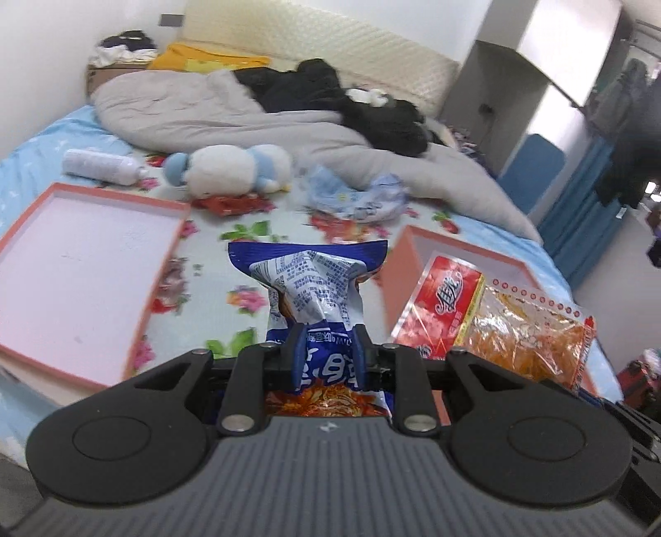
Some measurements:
Question: What's the depth to the spot at (x=438, y=13)?
Answer: It's roughly 1.492 m from the lens.

Question: Need depth of the white bottle at pixel (x=98, y=165) from the camera.
Answer: Roughly 0.485 m.

Question: From the camera, how far is the blue snack bag at pixel (x=313, y=284)?
Answer: The blue snack bag at pixel (x=313, y=284) sits about 0.157 m away.

Question: Report the depth value at the spot at (x=180, y=53).
Answer: Close to 1.328 m.

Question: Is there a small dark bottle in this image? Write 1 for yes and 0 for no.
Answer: 0

Question: How far does the camera sit from the grey duvet at pixel (x=247, y=111)?
Answer: Maybe 0.851 m.

